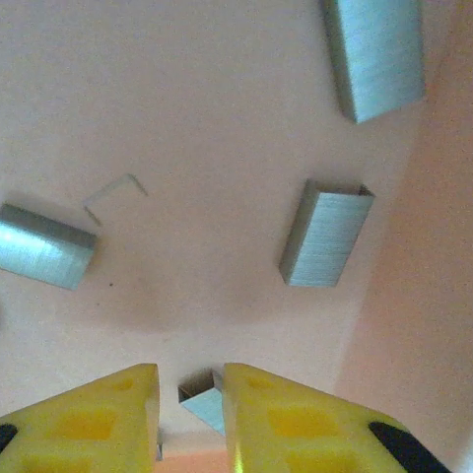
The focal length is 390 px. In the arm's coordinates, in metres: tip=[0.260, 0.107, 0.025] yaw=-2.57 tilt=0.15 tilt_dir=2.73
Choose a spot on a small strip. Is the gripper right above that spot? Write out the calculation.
Small strip: at (203, 404)
Spot straight below the gripper: (185, 340)
Error right in the image ≈ 0.004 m
Error up in the image ≈ -0.027 m
Image right, in the arm's axes = (cos(yaw), sin(yaw)) = (cos(-2.57), sin(-2.57)) = (-0.841, -0.541)
Image up, in the arm's axes = (-sin(yaw), cos(yaw)) = (0.541, -0.841)
Move = error right × image right + error up × image up = 0.004 × (-0.841, -0.541) + (-0.027) × (0.541, -0.841) = (-0.018, 0.021) m
Goal = tip + move = (0.260, 0.107) + (-0.018, 0.021) = (0.242, 0.128) m
Distance to move = √((-0.018)² + 0.021²) = 0.028 m
Lined up (within 0.02 m)? 0.028 ≥ 0.02, so no
